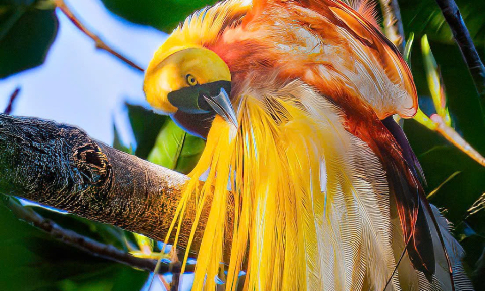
<question>Q: distance between the green leaf @ x=176, y=149 and the thin twig @ x=86, y=241 (cm)?</question>
<answer>8</answer>
<question>Depth reading at the thin twig @ x=86, y=241 (cm)?</question>
<answer>33</answer>
<question>So how far away from us is the green leaf @ x=176, y=149 in this picture (cm)?</question>
<answer>35</answer>
